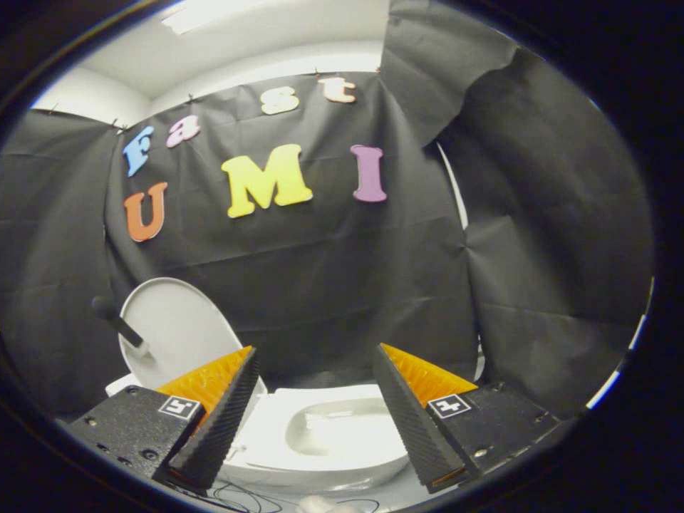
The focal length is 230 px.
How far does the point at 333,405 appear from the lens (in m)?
0.466

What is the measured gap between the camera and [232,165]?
36.97 inches

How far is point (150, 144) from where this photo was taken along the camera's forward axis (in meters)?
0.854

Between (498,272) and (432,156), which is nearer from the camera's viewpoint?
(498,272)

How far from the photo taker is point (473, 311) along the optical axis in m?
0.956

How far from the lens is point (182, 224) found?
93.6 centimetres

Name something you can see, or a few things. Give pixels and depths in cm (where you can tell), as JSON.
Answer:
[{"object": "toilet", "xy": [312, 456]}, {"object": "dark stub handle", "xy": [116, 324]}, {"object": "black cloth wall", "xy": [319, 285], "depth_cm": 103.0}, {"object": "lid", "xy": [177, 335]}]

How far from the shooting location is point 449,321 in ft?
3.279

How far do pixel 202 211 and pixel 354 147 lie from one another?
2.688ft

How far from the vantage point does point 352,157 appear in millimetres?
999

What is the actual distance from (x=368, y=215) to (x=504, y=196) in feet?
2.041

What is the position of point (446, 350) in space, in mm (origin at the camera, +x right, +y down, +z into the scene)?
(546, 538, 990)

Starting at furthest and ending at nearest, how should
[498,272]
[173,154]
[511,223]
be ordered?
[173,154] > [498,272] > [511,223]

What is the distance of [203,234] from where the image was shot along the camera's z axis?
956mm

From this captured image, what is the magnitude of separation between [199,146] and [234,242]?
2.178 feet

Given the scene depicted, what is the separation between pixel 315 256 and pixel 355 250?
0.186m

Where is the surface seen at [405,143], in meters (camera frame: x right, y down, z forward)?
(0.335, -0.645, 0.988)

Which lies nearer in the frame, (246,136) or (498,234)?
(498,234)
